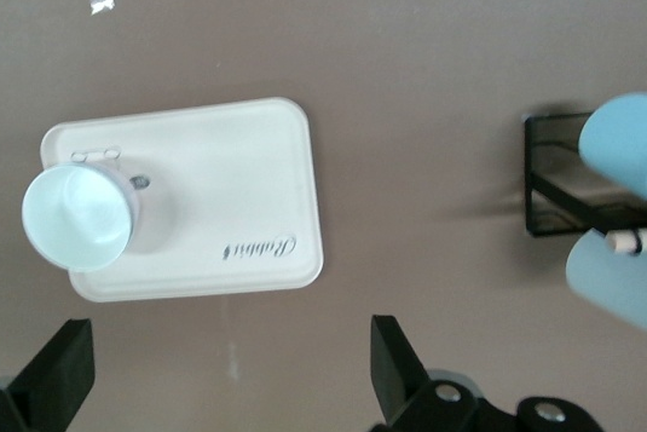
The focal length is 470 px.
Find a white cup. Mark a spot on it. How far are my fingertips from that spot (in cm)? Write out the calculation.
Where the fingertips would meet: pixel (234, 325), depth ≈ 16.4 cm
White cup: pixel (78, 214), depth ≈ 54.0 cm
Forward = object depth - fingertip depth = 54.0 - 16.4 = 37.6 cm
Right of the fingertips ≈ -20.4 cm
Down from the fingertips ≈ 1.5 cm
Straight-line distance = √(forward² + right² + down²) = √(37.6² + (-20.4)² + 1.5²) = 42.8 cm
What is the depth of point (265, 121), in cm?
51.0
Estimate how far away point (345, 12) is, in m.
0.48
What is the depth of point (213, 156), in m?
0.53
